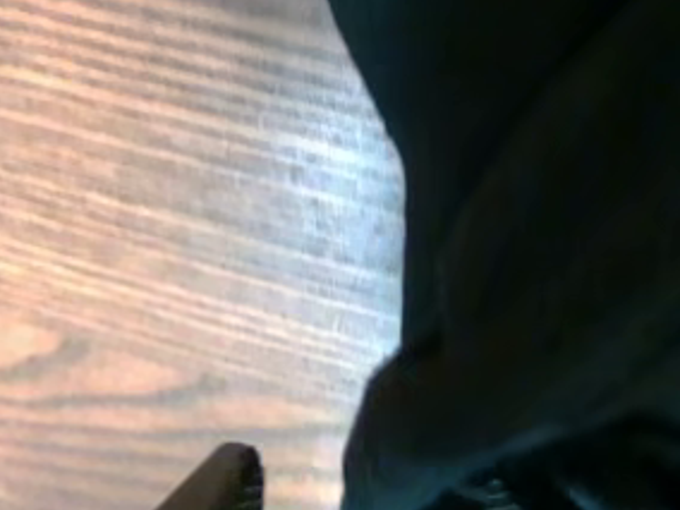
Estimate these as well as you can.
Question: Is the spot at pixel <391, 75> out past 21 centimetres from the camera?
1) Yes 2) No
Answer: 2

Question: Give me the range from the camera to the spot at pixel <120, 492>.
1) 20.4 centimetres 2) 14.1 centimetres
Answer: 1

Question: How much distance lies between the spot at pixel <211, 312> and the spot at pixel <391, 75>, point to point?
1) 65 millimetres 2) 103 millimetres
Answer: 1

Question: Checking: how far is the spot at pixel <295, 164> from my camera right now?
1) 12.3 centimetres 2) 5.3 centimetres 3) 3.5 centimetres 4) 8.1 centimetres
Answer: 1

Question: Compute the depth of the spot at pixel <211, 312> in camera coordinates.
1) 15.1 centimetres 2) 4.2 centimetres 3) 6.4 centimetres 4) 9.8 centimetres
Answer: 1

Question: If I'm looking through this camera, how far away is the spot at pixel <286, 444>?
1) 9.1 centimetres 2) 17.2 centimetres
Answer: 2

